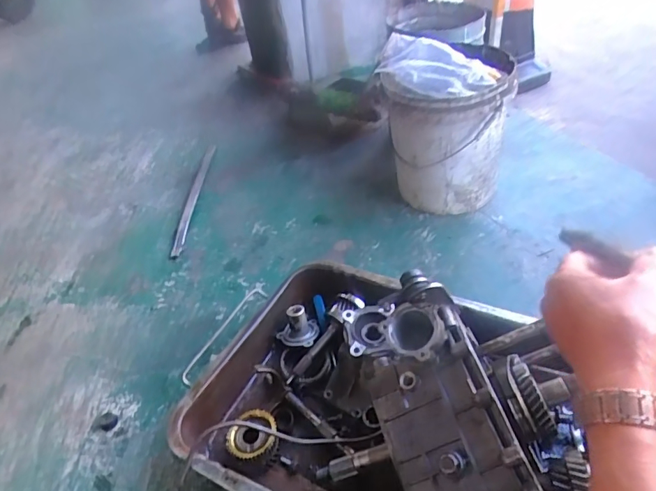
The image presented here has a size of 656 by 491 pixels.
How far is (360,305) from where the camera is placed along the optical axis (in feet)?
2.940

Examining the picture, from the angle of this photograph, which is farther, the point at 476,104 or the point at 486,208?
the point at 486,208

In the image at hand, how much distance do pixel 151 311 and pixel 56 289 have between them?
0.920ft

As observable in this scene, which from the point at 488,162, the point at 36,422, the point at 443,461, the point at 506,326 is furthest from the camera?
the point at 488,162

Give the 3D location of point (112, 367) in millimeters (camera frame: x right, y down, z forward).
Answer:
(-425, 241, 940)

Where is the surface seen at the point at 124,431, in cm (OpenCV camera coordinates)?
(-36.0, 32.9, 84.6)

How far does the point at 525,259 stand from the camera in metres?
1.013

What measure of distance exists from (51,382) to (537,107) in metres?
1.748

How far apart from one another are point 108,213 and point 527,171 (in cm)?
112.2

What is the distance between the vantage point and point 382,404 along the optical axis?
25.74 inches

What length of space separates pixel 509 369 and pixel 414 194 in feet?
2.111

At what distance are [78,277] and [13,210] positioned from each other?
44.4 centimetres

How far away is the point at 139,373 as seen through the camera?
3.075 ft

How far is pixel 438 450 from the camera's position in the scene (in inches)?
23.29

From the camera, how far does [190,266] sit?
1.153 m

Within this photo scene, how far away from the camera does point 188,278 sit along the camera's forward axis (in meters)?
1.120

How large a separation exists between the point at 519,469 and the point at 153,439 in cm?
59.9

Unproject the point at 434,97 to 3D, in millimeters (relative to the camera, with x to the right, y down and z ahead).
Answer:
(223, -311, 1004)

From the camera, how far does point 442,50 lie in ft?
3.611

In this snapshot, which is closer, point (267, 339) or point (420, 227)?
point (267, 339)

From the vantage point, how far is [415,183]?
1.167 metres

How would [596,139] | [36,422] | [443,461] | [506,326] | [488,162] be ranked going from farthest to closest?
[596,139] > [488,162] > [36,422] > [506,326] > [443,461]

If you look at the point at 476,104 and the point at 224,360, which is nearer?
the point at 224,360
